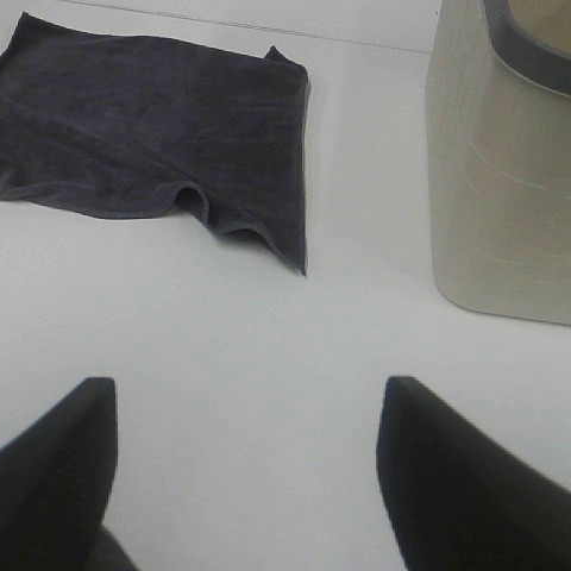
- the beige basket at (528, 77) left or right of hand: Right.
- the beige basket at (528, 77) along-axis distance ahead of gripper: 0.21 meters.
